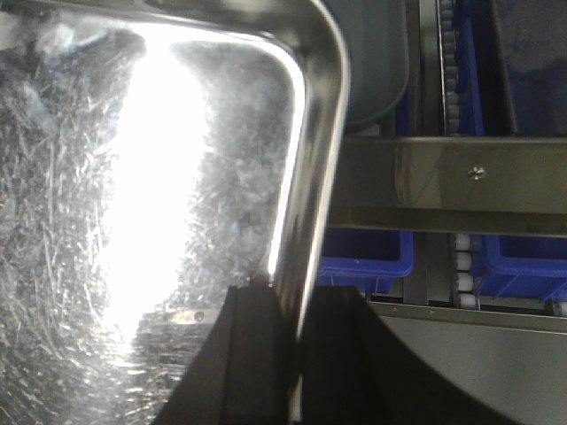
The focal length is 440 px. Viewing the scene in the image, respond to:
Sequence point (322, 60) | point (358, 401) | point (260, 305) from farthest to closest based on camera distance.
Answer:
point (322, 60) > point (260, 305) > point (358, 401)

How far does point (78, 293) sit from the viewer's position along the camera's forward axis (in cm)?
15.3

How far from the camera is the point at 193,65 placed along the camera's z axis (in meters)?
0.16

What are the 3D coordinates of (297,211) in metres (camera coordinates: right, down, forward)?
(0.004, 0.004, 0.142)

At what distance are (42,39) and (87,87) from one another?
2.8 centimetres

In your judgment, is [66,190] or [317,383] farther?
[66,190]

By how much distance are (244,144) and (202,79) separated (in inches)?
1.16

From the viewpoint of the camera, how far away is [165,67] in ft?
0.52

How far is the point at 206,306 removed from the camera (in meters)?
0.15

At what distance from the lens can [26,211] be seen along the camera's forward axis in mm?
159

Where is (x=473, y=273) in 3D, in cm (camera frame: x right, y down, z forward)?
(32.6, 13.0, 76.2)

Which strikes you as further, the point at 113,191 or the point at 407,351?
the point at 113,191

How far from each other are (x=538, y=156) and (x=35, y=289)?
0.752 feet

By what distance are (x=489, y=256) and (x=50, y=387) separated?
574 mm

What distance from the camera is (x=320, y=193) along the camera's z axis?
132 millimetres

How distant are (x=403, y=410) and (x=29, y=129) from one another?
0.520 feet

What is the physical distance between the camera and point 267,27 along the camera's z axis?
15.5 centimetres

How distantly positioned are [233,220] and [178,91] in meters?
0.05

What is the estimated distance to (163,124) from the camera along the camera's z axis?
157 millimetres

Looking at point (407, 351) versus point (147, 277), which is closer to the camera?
point (407, 351)

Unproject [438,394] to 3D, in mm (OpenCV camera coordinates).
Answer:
(24, 31, 69)

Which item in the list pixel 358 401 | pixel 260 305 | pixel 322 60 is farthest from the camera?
pixel 322 60

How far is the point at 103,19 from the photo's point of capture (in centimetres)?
16.5
